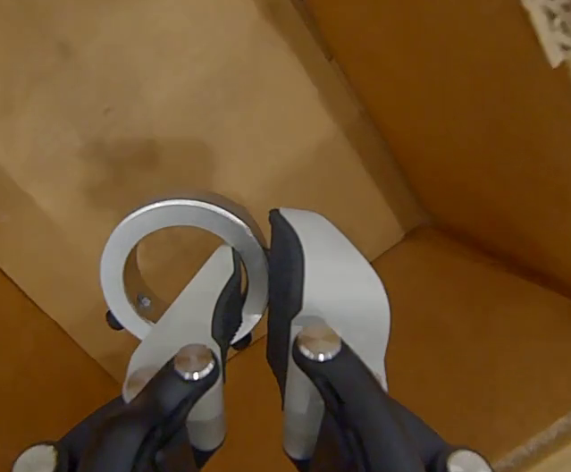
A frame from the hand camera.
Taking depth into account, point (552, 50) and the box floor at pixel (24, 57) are 22.5 cm apart.
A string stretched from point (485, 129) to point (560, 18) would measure 5.7 cm.
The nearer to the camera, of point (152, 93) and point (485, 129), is point (485, 129).
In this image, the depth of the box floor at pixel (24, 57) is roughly 20.6 cm.
